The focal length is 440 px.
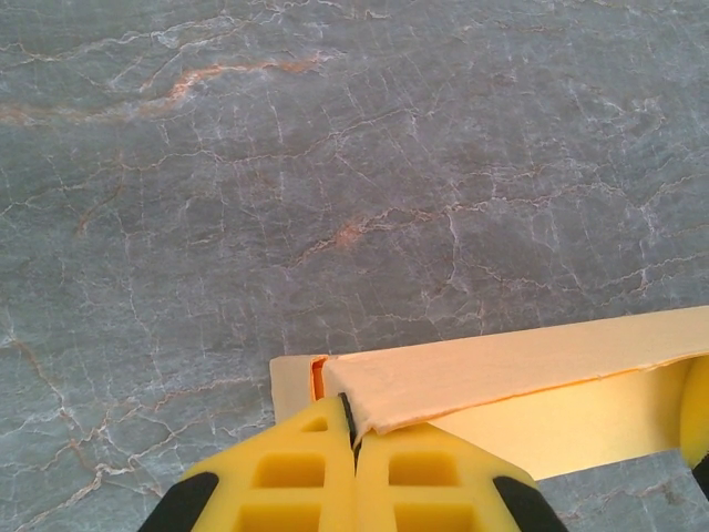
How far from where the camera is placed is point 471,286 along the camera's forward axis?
0.794 feet

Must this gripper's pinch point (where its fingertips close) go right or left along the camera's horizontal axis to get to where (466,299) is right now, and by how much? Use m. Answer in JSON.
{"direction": "right", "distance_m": 0.064}

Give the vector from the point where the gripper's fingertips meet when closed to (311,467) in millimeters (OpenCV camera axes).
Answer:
(-7, -2, -22)

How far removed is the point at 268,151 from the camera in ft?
0.742

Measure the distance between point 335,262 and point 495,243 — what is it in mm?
97

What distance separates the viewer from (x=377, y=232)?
233 millimetres

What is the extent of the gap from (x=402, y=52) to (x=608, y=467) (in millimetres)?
267

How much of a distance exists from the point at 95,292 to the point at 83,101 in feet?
0.304

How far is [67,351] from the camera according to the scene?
183 mm

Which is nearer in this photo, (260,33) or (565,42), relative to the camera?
(260,33)

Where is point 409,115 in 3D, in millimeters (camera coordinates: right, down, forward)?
(35, -88, 254)

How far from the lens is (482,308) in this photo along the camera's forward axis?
241 mm

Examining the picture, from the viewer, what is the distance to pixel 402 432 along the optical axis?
0.251 feet

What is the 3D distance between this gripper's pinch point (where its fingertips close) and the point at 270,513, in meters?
0.036

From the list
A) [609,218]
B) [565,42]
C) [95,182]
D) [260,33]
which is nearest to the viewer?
[95,182]

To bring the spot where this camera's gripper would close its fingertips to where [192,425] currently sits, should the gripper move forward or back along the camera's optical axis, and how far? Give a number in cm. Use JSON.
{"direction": "forward", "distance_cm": 9.7}

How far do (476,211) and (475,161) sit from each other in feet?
0.104

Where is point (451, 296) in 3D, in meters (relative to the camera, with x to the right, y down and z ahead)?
(0.056, 0.016, 0.237)

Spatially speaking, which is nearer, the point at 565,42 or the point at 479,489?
the point at 479,489

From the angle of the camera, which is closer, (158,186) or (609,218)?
(158,186)

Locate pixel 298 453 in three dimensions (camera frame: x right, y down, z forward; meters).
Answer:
(-0.008, 0.031, 0.071)

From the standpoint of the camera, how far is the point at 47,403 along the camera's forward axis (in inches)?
6.98

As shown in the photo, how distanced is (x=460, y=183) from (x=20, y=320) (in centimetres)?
22.7

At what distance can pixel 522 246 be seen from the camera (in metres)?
0.257

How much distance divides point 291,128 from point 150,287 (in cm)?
10.9

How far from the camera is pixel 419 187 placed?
246mm

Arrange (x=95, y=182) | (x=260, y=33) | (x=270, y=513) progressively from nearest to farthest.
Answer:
(x=270, y=513) → (x=95, y=182) → (x=260, y=33)
